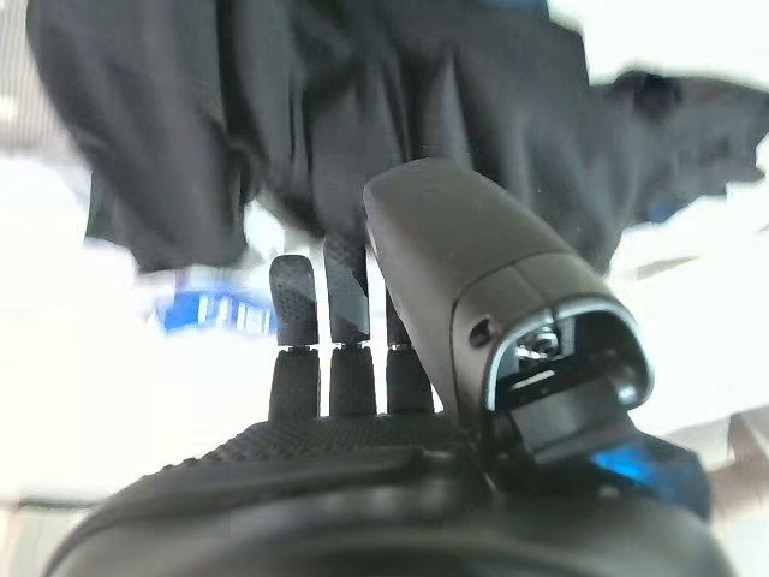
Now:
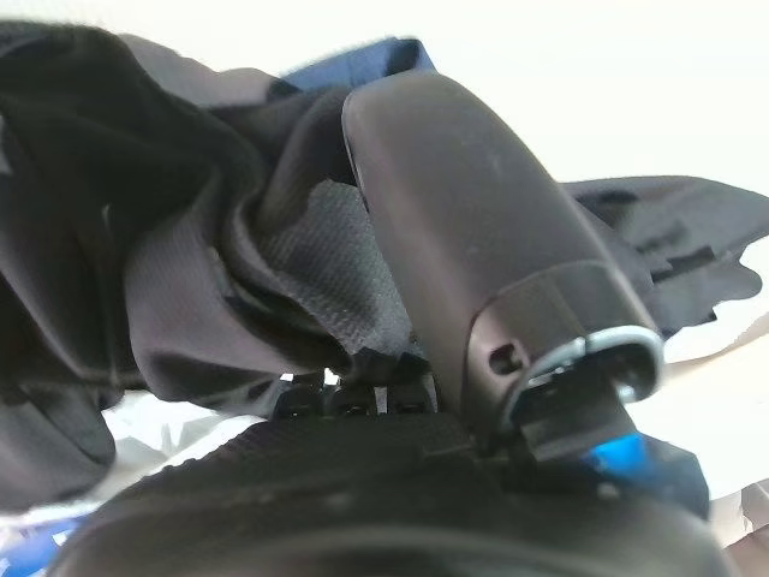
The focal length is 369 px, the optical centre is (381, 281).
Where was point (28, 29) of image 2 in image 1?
out of view
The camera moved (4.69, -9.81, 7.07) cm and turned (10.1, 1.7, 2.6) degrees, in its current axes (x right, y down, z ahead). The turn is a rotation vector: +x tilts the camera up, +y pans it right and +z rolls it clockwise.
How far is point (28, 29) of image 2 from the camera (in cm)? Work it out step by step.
In image 1: out of view, so can't triangulate
Depth ≈ 11.9 cm
